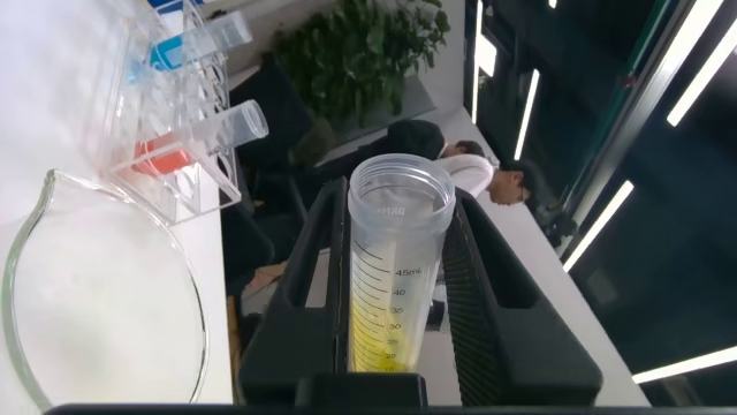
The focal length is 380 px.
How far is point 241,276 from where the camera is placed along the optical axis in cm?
67.8

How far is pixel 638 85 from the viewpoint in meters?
2.612

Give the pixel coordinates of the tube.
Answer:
[392,277]

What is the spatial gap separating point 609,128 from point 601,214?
1.087 m

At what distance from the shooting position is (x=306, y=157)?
8.975ft

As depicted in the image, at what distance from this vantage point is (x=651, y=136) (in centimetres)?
299.5

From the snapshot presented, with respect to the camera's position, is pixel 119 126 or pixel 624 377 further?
pixel 624 377

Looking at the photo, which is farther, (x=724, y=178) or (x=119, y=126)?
(x=724, y=178)

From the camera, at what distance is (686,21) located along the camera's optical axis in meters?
2.201

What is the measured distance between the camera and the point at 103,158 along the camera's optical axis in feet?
0.942

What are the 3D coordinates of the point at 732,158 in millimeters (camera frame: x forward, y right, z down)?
(2553, 2534, -363)

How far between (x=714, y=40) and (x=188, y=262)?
3.277 metres

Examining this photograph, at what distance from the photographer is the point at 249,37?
0.391 meters

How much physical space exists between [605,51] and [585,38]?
9.47 inches

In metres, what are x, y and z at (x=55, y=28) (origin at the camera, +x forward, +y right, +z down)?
(0.290, -0.242, -0.143)

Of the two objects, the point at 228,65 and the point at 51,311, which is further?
the point at 228,65

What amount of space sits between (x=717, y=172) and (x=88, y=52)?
3626 mm

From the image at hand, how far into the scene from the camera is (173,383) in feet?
0.888
